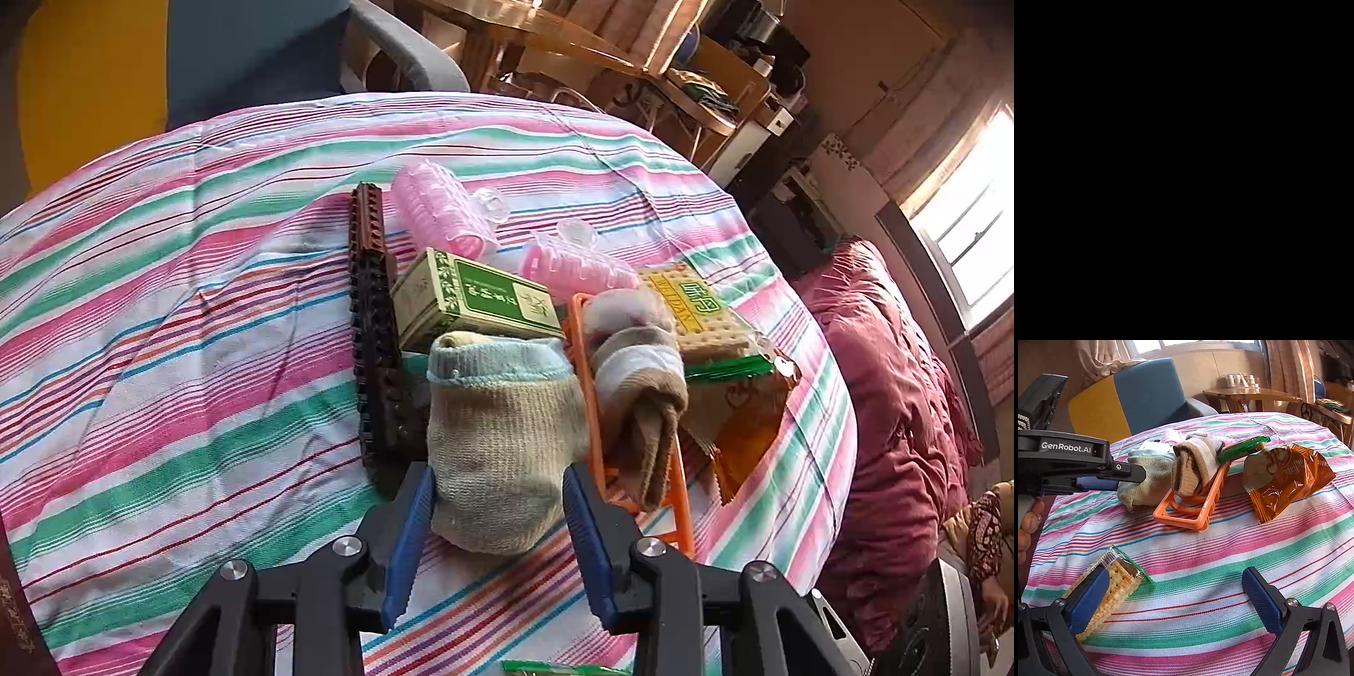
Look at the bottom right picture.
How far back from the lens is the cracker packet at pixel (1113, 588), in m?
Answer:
0.100
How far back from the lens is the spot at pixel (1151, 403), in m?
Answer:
0.768
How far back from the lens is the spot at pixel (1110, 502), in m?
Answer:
0.215
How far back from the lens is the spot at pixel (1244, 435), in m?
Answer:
0.280
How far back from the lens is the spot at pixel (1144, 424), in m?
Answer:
0.838
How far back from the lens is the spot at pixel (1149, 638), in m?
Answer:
0.083
